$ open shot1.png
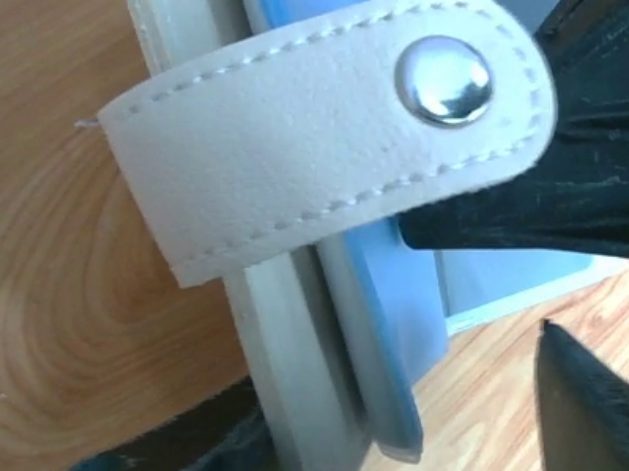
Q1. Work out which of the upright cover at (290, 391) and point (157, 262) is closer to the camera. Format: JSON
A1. {"result": "upright cover at (290, 391)"}

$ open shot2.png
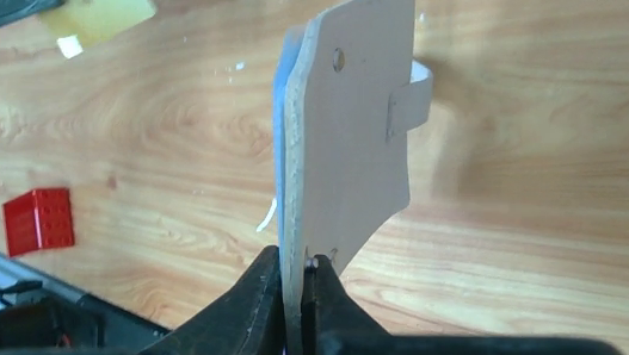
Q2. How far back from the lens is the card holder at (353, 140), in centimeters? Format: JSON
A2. {"result_cm": 16.7}

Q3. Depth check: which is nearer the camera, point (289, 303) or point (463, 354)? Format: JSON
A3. {"result": "point (463, 354)"}

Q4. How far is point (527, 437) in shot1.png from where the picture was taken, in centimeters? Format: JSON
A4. {"result_cm": 19.0}

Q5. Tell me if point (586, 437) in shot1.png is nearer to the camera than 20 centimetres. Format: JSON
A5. {"result": true}

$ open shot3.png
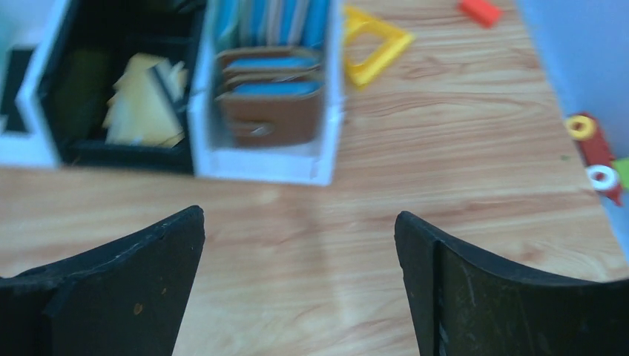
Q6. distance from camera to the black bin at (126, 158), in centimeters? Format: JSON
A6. {"result_cm": 27.5}

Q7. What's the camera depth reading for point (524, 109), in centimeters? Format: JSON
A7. {"result_cm": 37.2}

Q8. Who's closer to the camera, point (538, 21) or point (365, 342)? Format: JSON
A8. {"result": "point (365, 342)"}

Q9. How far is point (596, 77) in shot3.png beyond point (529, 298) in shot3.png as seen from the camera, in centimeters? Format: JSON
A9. {"result_cm": 32.3}

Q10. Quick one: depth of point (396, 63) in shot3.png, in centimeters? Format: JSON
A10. {"result_cm": 37.9}

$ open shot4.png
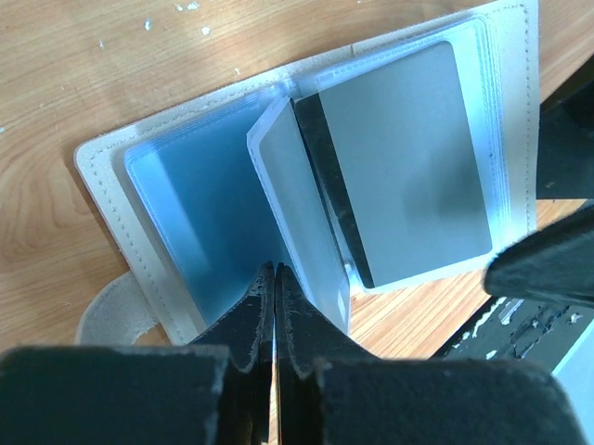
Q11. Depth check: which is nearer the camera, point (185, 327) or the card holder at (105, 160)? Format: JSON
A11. {"result": "card holder at (105, 160)"}

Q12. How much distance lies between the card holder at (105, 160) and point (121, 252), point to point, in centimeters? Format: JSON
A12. {"result_cm": 2.9}

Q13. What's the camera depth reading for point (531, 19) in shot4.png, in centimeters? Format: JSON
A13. {"result_cm": 13.0}

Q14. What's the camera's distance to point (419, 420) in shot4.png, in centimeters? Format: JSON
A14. {"result_cm": 3.2}

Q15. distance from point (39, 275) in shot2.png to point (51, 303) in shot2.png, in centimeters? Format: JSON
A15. {"result_cm": 6.0}

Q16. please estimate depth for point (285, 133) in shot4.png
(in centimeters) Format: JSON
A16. {"result_cm": 12.8}

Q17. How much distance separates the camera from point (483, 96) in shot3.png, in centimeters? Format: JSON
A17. {"result_cm": 37.4}

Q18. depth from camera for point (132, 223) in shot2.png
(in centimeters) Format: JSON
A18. {"result_cm": 45.9}

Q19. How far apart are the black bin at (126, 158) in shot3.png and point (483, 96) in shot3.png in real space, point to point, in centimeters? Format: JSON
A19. {"result_cm": 38.7}

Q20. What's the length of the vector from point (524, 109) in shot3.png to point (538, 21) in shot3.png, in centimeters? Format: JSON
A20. {"result_cm": 16.9}

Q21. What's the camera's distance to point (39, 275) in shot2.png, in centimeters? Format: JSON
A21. {"result_cm": 58.8}

